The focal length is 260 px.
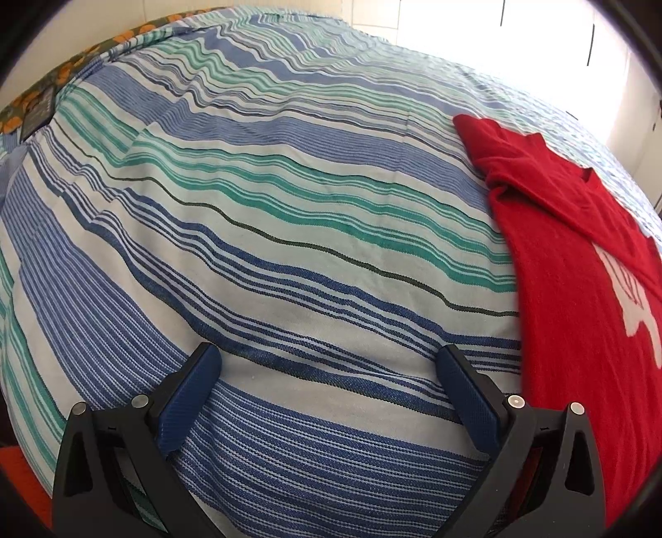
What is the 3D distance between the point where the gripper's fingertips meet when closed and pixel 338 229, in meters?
0.06

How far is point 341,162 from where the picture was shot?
167 mm

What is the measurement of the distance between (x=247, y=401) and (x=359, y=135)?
20.0 centimetres

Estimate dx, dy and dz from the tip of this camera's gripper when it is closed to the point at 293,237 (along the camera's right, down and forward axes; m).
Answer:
(-0.018, -0.057, 0.003)

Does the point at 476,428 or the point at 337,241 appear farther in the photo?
the point at 337,241

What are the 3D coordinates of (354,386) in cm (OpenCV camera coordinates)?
(1.1, 4.5, 10.1)

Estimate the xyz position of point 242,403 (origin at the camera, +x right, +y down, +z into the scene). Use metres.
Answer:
(-0.037, 0.054, 0.097)

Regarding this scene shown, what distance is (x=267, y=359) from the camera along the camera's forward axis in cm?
10.7

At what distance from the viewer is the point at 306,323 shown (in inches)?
4.48

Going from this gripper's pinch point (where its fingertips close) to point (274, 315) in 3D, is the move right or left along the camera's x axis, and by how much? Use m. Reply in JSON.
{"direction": "left", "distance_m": 0.024}

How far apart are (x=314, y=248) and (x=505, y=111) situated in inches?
20.00

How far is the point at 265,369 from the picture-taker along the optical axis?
106mm

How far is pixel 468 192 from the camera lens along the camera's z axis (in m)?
0.16

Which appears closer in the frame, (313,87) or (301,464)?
(301,464)

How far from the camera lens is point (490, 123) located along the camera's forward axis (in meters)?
0.23

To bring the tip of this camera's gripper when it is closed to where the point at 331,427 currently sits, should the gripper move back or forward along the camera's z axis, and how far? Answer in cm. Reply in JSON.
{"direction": "back", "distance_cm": 3.9}

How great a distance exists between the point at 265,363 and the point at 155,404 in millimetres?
52

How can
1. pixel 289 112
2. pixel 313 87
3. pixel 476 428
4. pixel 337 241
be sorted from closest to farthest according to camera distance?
pixel 476 428
pixel 337 241
pixel 289 112
pixel 313 87

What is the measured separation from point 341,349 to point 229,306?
0.06 metres

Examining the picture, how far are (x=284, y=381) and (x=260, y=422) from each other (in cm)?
2.1

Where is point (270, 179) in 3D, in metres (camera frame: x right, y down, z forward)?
(-0.037, -0.064, 0.155)

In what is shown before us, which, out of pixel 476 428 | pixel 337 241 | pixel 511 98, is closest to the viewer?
pixel 476 428

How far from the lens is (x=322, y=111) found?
0.21 metres

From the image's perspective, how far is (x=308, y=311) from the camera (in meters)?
0.12

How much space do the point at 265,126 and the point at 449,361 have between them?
22.3 cm

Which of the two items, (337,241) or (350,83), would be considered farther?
(350,83)

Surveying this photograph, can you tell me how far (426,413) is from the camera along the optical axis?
0.10 m
